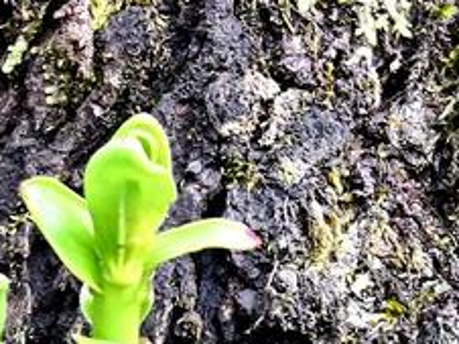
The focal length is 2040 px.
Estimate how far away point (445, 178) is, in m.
0.428
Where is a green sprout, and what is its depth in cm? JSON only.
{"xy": [122, 269], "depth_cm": 36.6}
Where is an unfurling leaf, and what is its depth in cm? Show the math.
Location: (202, 239)
Opposite edges: (153, 247), (254, 233)
Apparent span = √((254 − 153)² + (247 − 233)²) = 102 px
True span ≈ 1.8 cm
Depth = focal length × true span ÷ apparent span = 2040 × 1.8 ÷ 102 = 36.0 cm
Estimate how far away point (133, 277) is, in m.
0.367
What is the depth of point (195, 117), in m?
0.419
